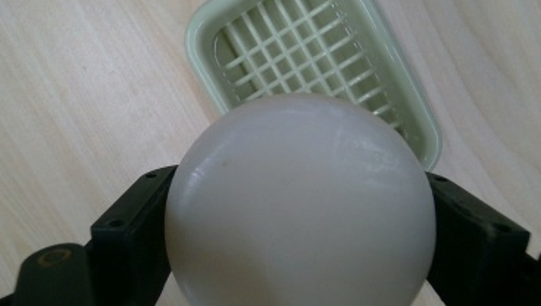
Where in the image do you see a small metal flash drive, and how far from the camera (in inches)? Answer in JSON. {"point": null, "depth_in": null}
At which pixel can you see a white ball, and how far away, in inches? Answer in JSON. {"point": [297, 215], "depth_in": 2.8}
Based on this photo, what's the distance between the spot at (71,180) and the spot at (84,193) in inches? Answer in JSON. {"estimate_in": 0.4}
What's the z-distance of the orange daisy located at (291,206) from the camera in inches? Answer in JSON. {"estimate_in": null}
How much distance lies between the pale green slotted tray located at (241,30) and the spot at (390,100), point to point in inches? Answer in JSON. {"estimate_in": 3.4}
The spot at (221,84) is how far from the camera in inches? Answer in JSON. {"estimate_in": 6.0}
